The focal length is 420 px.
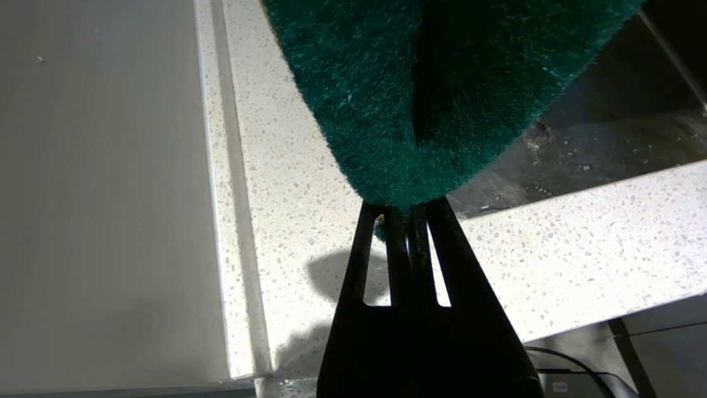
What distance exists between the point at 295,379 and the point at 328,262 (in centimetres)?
8.6

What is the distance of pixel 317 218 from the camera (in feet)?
1.117

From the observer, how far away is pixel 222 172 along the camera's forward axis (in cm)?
32.5

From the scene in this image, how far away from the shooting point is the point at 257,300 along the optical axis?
306mm

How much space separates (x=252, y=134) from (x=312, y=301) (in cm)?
16.0

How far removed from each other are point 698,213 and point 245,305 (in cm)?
35.5

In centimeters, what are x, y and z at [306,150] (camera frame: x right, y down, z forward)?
(-4.1, -4.2, 36.7)

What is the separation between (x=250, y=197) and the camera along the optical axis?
1.154 ft

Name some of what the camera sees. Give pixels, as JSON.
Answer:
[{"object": "green scouring sponge", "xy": [432, 67]}]

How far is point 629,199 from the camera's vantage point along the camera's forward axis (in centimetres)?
32.8

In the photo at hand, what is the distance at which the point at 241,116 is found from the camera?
386mm

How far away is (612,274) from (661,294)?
0.037 m

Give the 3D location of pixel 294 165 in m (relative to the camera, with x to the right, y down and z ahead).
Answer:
(-0.050, -0.029, 0.361)

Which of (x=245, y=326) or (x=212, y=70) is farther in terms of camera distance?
(x=212, y=70)

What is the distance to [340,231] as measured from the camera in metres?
0.334

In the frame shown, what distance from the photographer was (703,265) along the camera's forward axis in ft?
1.002
